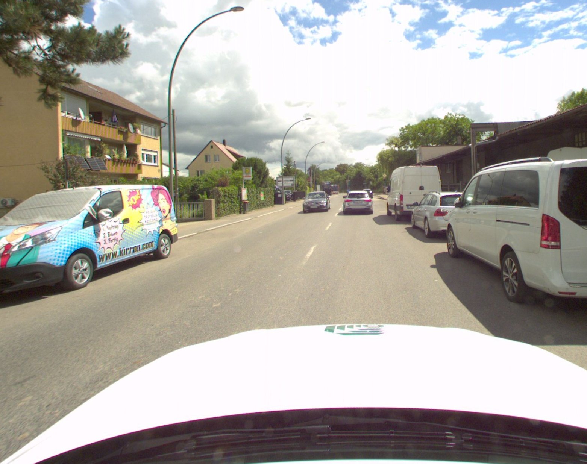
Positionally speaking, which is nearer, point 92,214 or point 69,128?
point 92,214

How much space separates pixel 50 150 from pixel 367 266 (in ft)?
88.8

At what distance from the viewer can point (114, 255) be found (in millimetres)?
8013

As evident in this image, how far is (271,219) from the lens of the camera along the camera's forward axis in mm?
21224

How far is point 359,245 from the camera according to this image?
9.62 m

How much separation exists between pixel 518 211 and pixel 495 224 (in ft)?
2.45

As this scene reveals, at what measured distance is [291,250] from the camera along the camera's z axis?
9.28 metres

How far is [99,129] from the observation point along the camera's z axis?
3063 cm

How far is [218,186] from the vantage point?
26243 millimetres

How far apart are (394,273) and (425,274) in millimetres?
551

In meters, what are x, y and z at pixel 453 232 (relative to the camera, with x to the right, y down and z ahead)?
(3.41, 0.02, 7.35)

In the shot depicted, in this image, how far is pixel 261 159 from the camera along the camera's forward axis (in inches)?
1341

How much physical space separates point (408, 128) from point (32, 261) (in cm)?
7537

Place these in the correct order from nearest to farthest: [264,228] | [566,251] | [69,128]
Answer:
[566,251] → [264,228] → [69,128]

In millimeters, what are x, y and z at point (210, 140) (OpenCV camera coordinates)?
(-14816, -16928, 69041)

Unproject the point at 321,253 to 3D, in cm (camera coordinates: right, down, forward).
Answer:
(71, 49, 865)

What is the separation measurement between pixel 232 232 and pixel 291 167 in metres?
59.0

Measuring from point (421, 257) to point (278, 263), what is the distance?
3.08 metres

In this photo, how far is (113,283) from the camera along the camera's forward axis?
23.4ft

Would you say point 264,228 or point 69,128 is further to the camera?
point 69,128

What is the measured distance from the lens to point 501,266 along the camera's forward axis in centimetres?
488

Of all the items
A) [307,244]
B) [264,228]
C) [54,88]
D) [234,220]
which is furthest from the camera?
[234,220]

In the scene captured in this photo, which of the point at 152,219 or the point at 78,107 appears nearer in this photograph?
the point at 152,219
